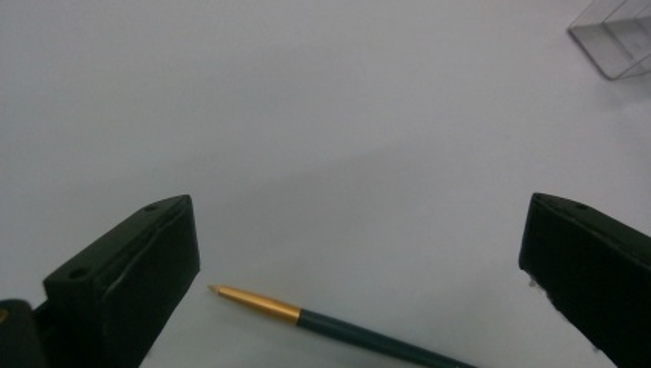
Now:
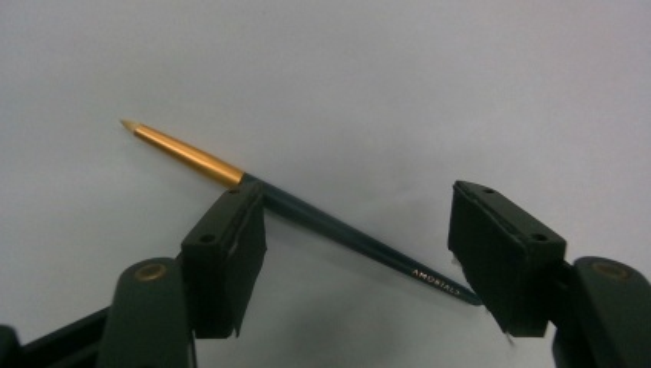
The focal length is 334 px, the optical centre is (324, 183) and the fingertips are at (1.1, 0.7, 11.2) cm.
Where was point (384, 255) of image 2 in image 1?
[427, 359]
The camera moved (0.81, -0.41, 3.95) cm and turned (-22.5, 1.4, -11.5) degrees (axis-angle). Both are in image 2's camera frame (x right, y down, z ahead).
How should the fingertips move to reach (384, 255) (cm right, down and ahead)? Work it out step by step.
Same point in image 1: (427, 359)
Lens distortion: small, but the shift is too small to rely on once the turn is undone
Depth by eye ≈ 12.2 cm
Right of the camera = (x - centre x) · depth / focal length = (384 - 324) · 12.2 / 334 = 2.2 cm
Down from the camera = (y - centre y) · depth / focal length = (255 - 183) · 12.2 / 334 = 2.6 cm
From the fingertips = (right, down, depth) - fingertips = (2.2, 2.6, 12.2) - (1.1, 0.7, 11.2) = (1.1, 1.9, 1.0) cm
Is that point where the fingertips would close? no
